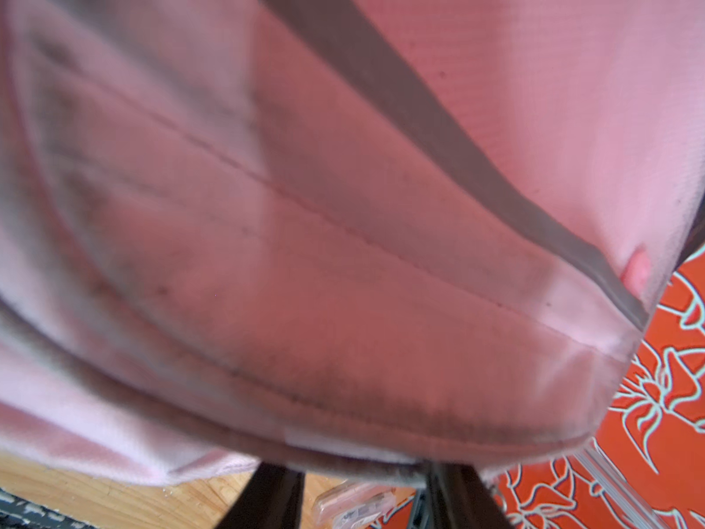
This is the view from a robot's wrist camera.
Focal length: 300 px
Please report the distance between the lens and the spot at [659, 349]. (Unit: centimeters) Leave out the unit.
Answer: 50.6
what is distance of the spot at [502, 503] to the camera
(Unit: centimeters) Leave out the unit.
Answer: 68.2
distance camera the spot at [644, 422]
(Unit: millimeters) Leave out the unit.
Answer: 577
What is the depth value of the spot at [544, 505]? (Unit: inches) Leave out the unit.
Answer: 26.5
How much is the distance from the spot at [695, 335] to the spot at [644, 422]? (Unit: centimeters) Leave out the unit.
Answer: 22.6
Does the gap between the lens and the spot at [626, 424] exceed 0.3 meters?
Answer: yes
